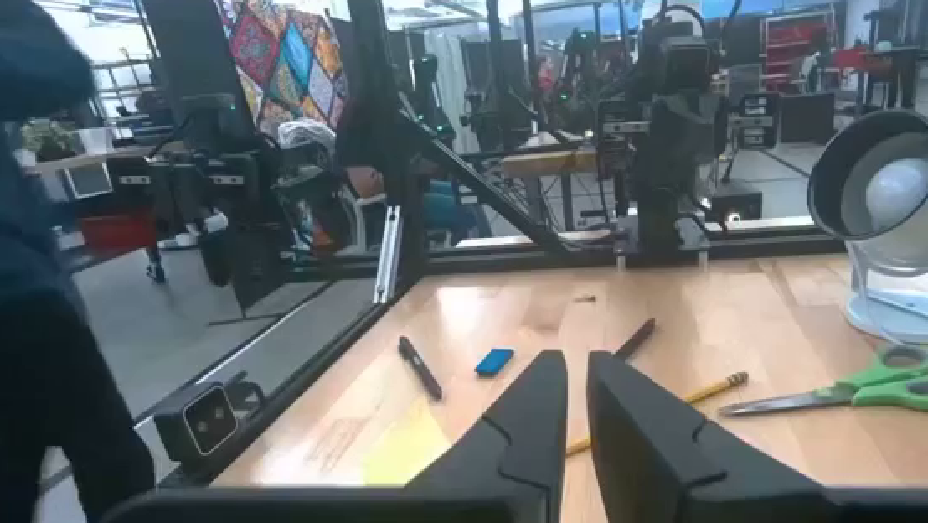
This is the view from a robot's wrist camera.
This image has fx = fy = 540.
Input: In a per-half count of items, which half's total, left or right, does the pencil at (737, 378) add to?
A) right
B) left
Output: A)
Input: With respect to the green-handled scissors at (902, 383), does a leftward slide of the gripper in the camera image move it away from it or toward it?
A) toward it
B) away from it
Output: B)
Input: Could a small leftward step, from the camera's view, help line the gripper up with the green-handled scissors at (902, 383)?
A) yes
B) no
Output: B)
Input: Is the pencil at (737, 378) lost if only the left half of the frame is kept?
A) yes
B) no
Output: A)
